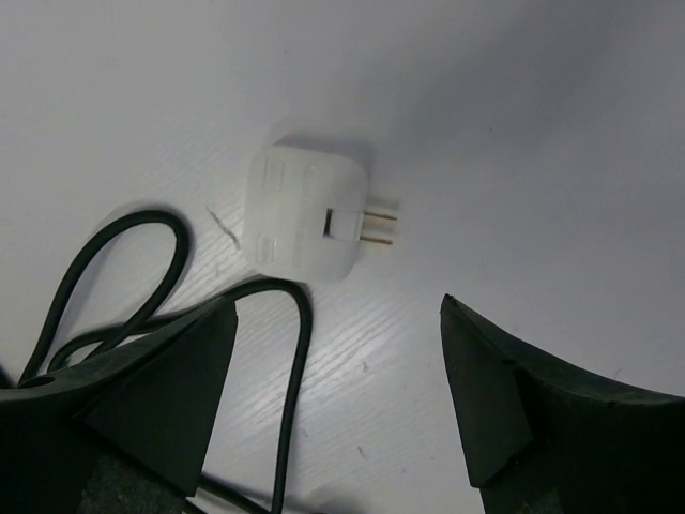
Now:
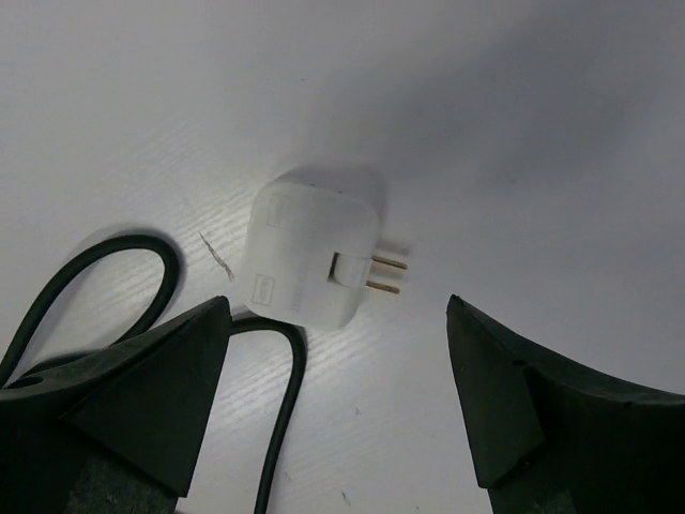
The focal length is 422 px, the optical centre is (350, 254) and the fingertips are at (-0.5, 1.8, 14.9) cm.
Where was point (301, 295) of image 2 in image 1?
[300, 252]
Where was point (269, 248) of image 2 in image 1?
[267, 211]
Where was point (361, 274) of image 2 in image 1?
[354, 228]
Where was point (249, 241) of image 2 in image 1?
[248, 205]
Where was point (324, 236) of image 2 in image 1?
[318, 195]
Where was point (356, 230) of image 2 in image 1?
[348, 188]
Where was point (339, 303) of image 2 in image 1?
[337, 257]
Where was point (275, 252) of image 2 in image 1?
[273, 214]
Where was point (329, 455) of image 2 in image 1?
[342, 411]
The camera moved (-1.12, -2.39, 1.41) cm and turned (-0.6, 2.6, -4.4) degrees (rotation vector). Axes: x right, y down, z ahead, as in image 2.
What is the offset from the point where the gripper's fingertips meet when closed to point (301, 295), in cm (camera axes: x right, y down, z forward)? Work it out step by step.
Match in image 1: (300, 252)
Lens distortion: small
Without the rotation = (300, 252) rotated by (0.6, -2.6, 4.4) degrees = (281, 243)
Parallax in y = 243 − 295 = -52 px
Pixels from centre = 243 − 254 = -11 px
Depth = (focal length × move down − pixels from centre × move ahead) ÷ parallax = (422 × (-2.39) − (-11) × 1.41) ÷ (-52) = (-1008.58 − (-15.51)) ÷ (-52) = -993.07 ÷ (-52) = 19.1 cm
Right of the camera = (x − centre x) × depth ÷ focal length = (301 − 350) × 19.1 ÷ 422 = -2.2 cm
Down from the camera = (y − centre y) × depth ÷ focal length = (295 − 254) × 19.1 ÷ 422 = 1.9 cm
From the fingertips = (right, down, depth) − fingertips = (-2.2, 1.9, 19.1) − (-0.5, 1.8, 14.9) = (-1.7, 0.1, 4.2) cm
Is that point where the fingertips would close? no
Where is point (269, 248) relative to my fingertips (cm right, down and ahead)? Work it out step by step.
Match in image 1: (267, 211)
Lens distortion: small
Without the rotation = (267, 211) rotated by (0.6, -2.6, 4.4) degrees = (251, 199)
Parallax in y = 199 − 248 = -49 px
Pixels from centre = 199 − 254 = -55 px
Depth = (focal length × move down − pixels from centre × move ahead) ÷ parallax = (422 × (-2.39) − (-55) × 1.41) ÷ (-49) = (-1008.58 − (-77.55)) ÷ (-49) = -931.03 ÷ (-49) = 19.0 cm
Right of the camera = (x − centre x) × depth ÷ focal length = (269 − 350) × 19.0 ÷ 422 = -3.6 cm
Down from the camera = (y − centre y) × depth ÷ focal length = (248 − 254) × 19.0 ÷ 422 = -0.3 cm
From the fingertips = (right, down, depth) − fingertips = (-3.6, -0.3, 19.0) − (-0.5, 1.8, 14.9) = (-3.1, -2.1, 4.1) cm
Is that point where the fingertips would close? no
